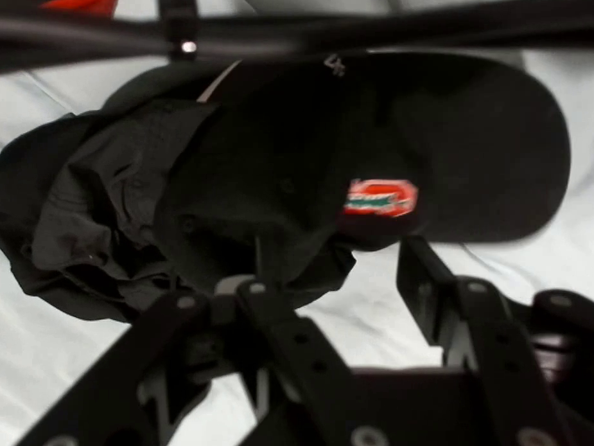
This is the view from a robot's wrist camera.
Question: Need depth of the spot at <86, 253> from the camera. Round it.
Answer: Depth: 31 centimetres.

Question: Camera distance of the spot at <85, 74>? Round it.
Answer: Looks like 32 centimetres.

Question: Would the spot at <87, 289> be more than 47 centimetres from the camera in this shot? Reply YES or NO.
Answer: NO

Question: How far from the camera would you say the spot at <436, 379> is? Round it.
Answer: I'd estimate 10 centimetres.

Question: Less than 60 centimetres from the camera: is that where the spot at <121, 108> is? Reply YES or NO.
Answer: YES

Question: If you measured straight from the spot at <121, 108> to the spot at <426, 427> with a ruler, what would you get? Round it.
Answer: That's roughly 31 centimetres.

